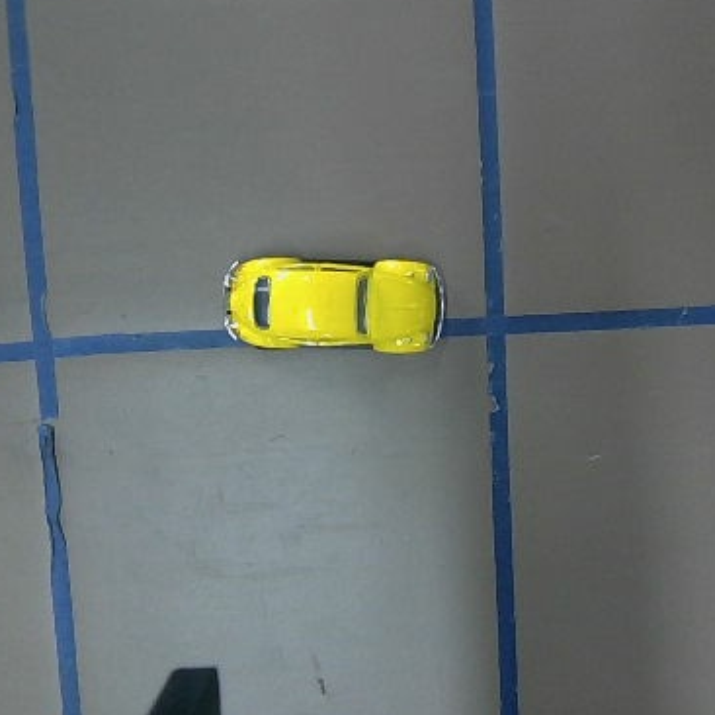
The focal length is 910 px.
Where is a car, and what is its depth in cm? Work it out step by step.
Position in the image: (282, 301)
Edges: (225, 301), (443, 307)
Span in the image = √((443 - 225)² + (307 - 301)²) = 218 px
Real span ≈ 11.3 cm
Distance from the camera = focal length × real span / span in the image = 910 × 11.3 / 218 = 47.2 cm
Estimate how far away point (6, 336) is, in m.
0.482
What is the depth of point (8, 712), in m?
0.499
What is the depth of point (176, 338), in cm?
48.4
